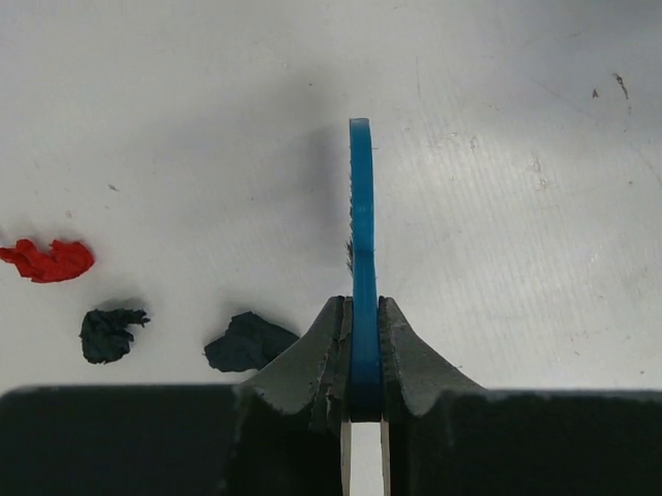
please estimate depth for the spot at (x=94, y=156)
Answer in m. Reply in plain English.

Somewhere near 0.290 m.

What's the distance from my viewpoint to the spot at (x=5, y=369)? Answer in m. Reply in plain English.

Maybe 0.330 m.

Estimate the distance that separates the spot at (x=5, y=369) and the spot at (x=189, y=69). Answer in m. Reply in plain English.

Around 0.242 m, point to point.

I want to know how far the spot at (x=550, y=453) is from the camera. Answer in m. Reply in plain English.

The camera is 0.030 m from the spot at (x=550, y=453).

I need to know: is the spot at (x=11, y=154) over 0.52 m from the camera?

No

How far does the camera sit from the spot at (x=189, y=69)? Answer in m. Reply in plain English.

Maybe 0.274 m.

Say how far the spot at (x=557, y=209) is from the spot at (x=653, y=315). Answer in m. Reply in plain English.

Just about 0.102 m.

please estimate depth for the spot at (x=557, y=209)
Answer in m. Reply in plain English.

The depth is 0.270 m.

